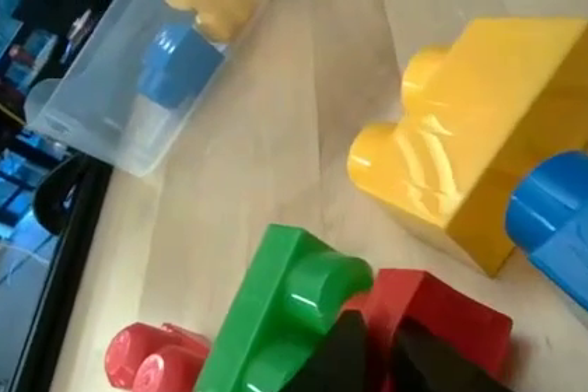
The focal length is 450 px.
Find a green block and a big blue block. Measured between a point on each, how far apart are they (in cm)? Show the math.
Green block: pixel (304, 279), depth ≈ 13.1 cm
Big blue block: pixel (182, 60), depth ≈ 32.7 cm
Offset across the image ≈ 17.7 cm
Depth offset = 32.7 − 13.1 = 19.6 cm
Distance = √(offset across the image² + depth offset²) = √(17.7² + 19.6²) = 26.4 cm
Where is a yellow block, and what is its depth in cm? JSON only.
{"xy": [508, 93], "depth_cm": 11.2}
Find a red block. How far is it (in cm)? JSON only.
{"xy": [409, 294], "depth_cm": 9.8}
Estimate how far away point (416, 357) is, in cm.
7.9
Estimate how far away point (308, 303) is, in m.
0.127
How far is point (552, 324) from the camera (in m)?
0.113
